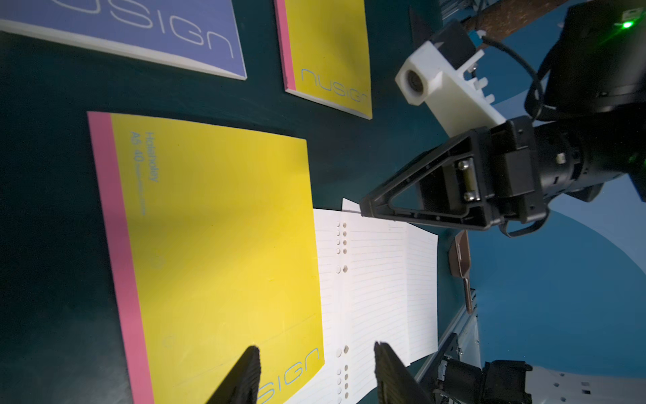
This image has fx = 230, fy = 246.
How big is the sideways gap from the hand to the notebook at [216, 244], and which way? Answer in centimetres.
7.5 cm to the left
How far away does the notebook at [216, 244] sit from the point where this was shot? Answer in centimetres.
16.3 cm
